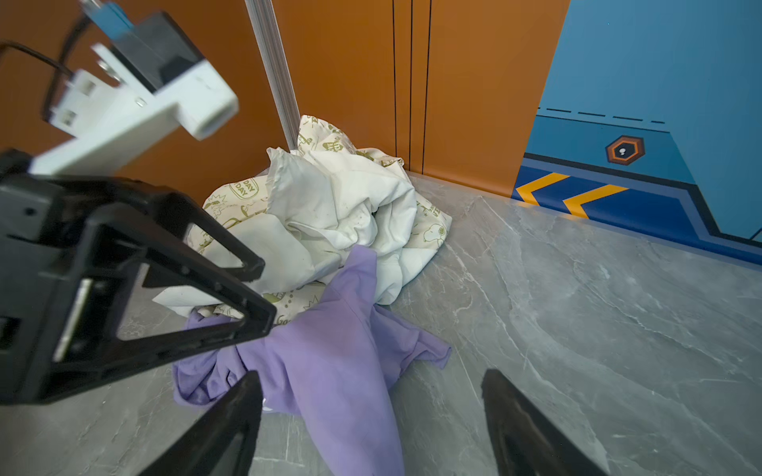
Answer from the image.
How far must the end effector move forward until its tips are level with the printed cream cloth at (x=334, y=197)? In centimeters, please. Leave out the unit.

26.8

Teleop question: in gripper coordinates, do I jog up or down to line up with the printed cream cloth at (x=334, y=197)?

down

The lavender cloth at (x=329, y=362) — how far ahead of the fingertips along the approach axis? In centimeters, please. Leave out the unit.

9.7

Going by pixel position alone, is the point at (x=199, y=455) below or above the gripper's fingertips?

Below.

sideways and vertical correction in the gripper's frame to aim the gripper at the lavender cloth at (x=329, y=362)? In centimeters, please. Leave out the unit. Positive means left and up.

[3.5, -11.2]

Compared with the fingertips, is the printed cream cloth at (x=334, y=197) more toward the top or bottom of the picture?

Top.

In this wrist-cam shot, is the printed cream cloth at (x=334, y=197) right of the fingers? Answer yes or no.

No.

